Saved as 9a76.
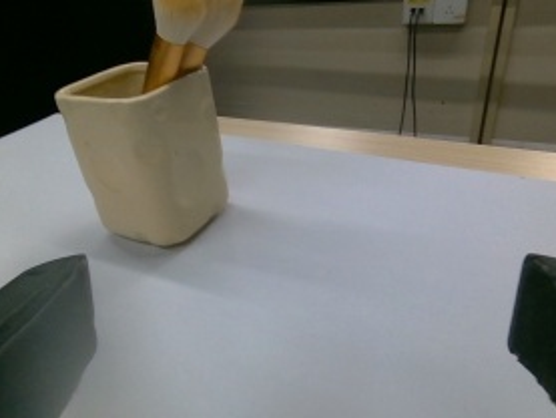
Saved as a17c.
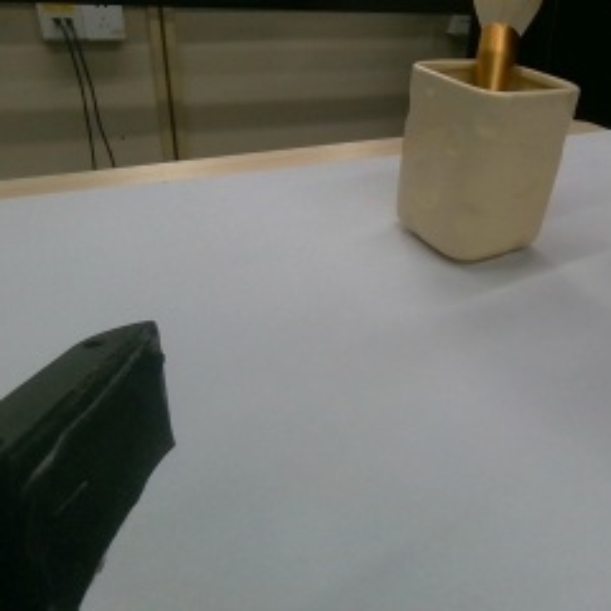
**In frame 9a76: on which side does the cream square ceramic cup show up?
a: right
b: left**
b

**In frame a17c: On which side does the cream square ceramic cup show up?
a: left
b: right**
b

